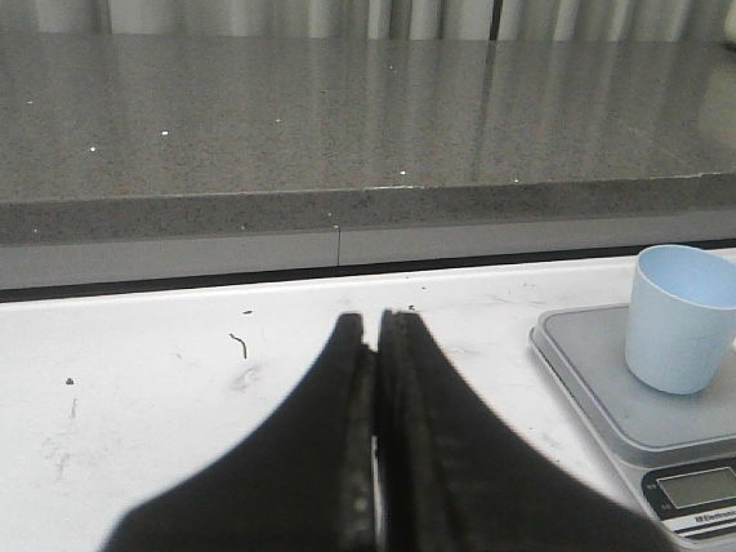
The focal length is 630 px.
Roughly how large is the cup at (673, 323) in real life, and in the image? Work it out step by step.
True size ≈ 10.1 cm
Edge pixels: (645, 381), (709, 253)
Size in pixels = sqrt((709 - 645)^2 + (381 - 253)^2) = 143 px
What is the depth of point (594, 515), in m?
0.06
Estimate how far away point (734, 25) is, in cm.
119.5
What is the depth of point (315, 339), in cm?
53.4
